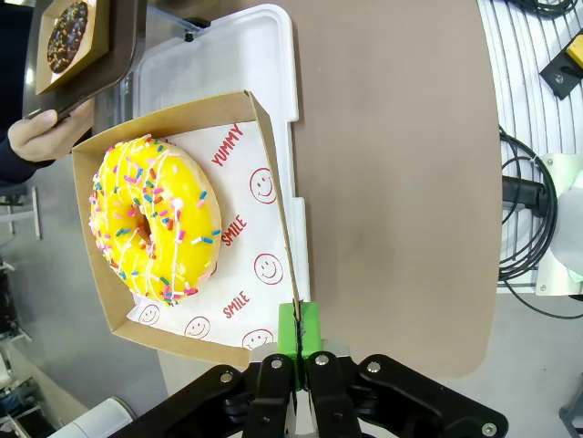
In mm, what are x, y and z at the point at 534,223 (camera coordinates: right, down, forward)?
(385, -1, 421)

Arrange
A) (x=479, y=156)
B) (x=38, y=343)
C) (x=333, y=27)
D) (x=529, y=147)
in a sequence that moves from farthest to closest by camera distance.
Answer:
(x=38, y=343), (x=529, y=147), (x=333, y=27), (x=479, y=156)

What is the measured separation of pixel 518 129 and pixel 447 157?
0.209 meters

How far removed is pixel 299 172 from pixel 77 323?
9.608ft

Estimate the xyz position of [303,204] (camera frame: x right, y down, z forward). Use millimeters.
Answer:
(17, -24, 423)

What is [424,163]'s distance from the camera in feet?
1.234

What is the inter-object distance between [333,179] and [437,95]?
17.3cm

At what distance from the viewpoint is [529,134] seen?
1.401 ft

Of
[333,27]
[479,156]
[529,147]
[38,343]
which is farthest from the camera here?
[38,343]

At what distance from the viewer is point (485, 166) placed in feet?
1.138

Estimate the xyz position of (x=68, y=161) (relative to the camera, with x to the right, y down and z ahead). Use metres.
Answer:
(-1.740, -0.489, 2.146)

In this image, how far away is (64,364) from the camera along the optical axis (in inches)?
109.27

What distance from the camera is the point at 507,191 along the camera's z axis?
0.429m

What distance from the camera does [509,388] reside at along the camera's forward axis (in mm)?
988

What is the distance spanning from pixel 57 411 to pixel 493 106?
5545 millimetres

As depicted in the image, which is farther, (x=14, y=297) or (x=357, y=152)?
(x=14, y=297)

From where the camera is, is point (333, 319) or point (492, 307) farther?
point (333, 319)

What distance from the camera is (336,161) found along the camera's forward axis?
418mm

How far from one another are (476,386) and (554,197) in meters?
0.995

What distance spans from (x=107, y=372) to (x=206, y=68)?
9.239ft

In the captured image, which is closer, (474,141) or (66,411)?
(474,141)

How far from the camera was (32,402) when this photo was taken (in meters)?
3.686

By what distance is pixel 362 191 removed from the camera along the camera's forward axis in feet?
1.350
